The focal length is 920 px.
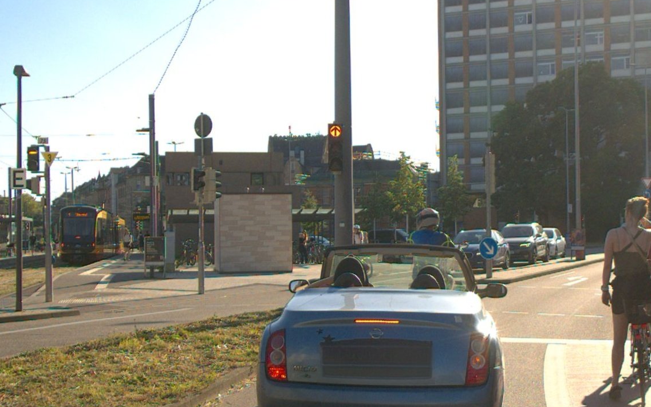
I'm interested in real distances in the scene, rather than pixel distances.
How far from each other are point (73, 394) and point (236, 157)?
213 feet

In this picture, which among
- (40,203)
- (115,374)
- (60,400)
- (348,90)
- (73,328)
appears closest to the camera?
(60,400)

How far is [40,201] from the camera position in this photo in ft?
71.6

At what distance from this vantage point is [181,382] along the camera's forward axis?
8.67m

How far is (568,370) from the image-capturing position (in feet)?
33.2

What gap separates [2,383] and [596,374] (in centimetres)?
600

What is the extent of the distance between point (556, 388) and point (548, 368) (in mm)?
1212

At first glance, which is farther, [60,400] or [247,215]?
[247,215]

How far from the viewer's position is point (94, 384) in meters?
8.42

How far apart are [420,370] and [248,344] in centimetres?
583

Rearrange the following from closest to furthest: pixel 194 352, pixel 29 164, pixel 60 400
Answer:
1. pixel 60 400
2. pixel 194 352
3. pixel 29 164

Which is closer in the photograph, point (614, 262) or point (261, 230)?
point (614, 262)

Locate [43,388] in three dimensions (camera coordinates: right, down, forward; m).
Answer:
(-2.49, 1.56, 8.25)

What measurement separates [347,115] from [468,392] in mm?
11209

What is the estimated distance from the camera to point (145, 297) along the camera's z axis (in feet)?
76.3

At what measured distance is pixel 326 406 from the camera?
5681 mm

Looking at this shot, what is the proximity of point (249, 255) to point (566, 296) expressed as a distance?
1621 centimetres

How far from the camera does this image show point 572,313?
1684 centimetres

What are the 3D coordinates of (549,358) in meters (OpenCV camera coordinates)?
(2.74, 1.80, 11.16)

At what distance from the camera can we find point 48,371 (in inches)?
357

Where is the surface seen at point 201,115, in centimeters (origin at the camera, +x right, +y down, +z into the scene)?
(-328, -223, 2484)

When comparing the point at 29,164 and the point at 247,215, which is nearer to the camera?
the point at 29,164

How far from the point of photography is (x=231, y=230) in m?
34.6
